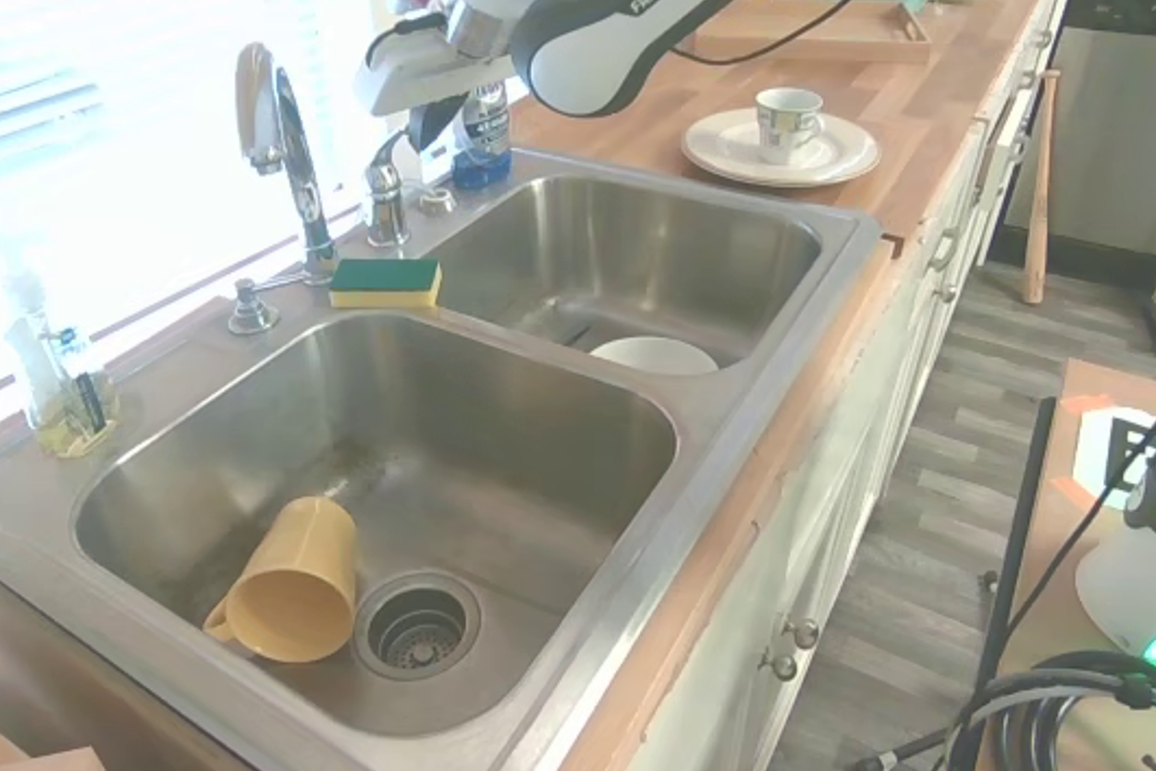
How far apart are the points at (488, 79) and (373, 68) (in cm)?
13.5
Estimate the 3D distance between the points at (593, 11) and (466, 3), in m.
0.151
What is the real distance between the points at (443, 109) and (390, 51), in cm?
13.0
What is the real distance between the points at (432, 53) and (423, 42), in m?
0.011
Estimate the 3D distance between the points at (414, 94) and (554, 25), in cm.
20.4
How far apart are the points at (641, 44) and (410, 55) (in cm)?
21.3
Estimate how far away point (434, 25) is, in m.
0.708
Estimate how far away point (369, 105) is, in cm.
73.5
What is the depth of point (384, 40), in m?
0.689
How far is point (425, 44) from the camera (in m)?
0.713
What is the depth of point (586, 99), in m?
0.618
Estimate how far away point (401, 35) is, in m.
0.694
